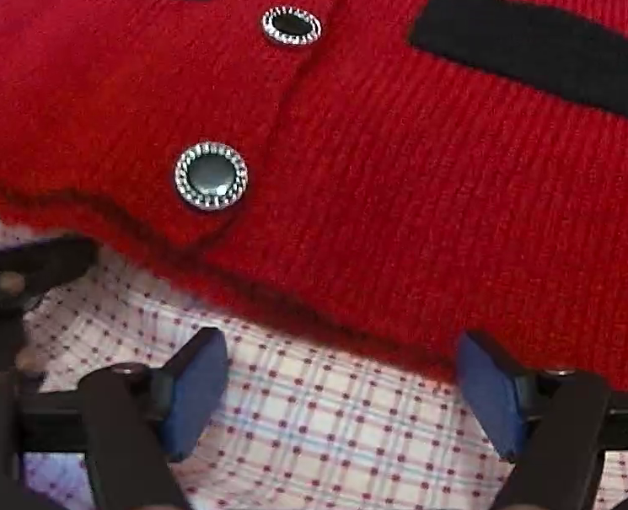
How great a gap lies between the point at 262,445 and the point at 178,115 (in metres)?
0.104

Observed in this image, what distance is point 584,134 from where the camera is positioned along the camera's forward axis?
0.191m

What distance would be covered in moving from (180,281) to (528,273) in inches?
3.76

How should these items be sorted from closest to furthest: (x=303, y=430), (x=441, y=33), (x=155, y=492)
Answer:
(x=155, y=492) → (x=303, y=430) → (x=441, y=33)

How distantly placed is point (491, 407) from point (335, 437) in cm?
5.3

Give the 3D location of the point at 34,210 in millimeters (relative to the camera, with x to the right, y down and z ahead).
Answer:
(-85, -12, 177)

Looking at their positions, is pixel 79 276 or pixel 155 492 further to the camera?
pixel 79 276

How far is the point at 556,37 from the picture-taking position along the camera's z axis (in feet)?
0.715

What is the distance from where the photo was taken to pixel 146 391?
10.0cm

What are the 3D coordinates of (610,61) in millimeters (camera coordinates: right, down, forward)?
(113, -72, 211)

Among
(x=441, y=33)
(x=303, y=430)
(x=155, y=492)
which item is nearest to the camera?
(x=155, y=492)

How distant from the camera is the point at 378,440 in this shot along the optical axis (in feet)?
0.493

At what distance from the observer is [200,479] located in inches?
5.73

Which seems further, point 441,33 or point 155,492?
point 441,33

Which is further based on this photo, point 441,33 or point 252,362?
point 441,33

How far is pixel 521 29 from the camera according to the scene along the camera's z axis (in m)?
0.220

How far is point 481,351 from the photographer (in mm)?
120

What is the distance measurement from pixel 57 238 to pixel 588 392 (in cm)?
14.6

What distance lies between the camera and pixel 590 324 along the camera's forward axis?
0.157 meters

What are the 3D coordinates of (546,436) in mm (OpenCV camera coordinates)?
(30, 24, 77)

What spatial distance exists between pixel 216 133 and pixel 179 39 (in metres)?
0.054

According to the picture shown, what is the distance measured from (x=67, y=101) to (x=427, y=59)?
12.7cm

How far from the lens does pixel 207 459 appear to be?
0.488ft
